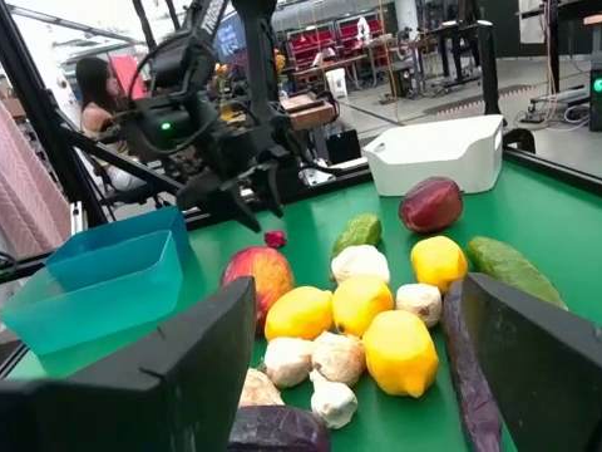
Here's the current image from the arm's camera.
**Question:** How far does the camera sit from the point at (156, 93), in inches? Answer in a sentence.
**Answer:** The point at (156, 93) is at a depth of 20.7 inches.

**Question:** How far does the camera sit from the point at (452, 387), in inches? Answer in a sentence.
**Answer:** The point at (452, 387) is at a depth of 11.3 inches.

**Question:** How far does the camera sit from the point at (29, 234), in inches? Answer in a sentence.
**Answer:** The point at (29, 234) is at a depth of 116.4 inches.

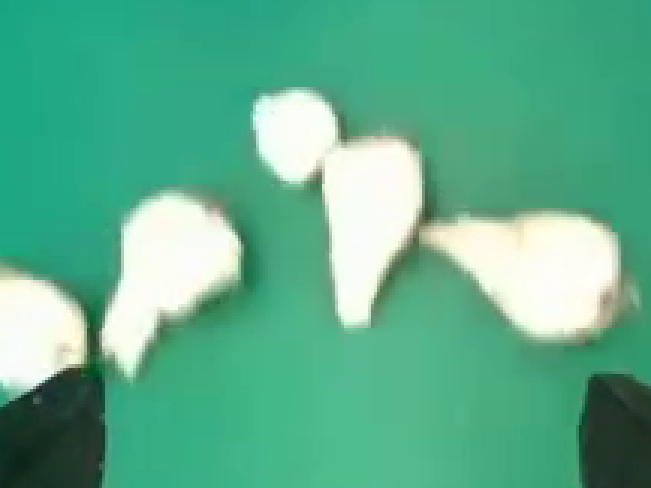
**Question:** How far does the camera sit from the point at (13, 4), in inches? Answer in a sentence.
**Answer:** The point at (13, 4) is at a depth of 17.0 inches.

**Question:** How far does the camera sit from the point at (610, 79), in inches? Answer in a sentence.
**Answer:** The point at (610, 79) is at a depth of 14.3 inches.

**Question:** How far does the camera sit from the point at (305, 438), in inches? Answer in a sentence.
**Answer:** The point at (305, 438) is at a depth of 14.0 inches.

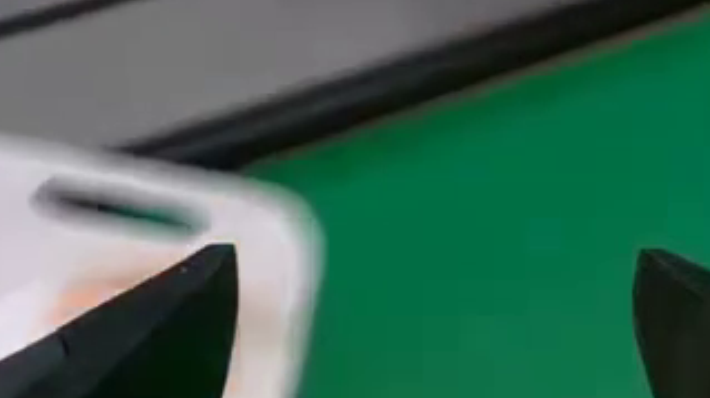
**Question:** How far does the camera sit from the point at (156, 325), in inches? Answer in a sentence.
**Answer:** The point at (156, 325) is at a depth of 3.2 inches.

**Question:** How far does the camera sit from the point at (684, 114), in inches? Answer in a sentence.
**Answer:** The point at (684, 114) is at a depth of 13.7 inches.

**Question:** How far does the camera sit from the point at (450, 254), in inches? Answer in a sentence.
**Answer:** The point at (450, 254) is at a depth of 11.9 inches.

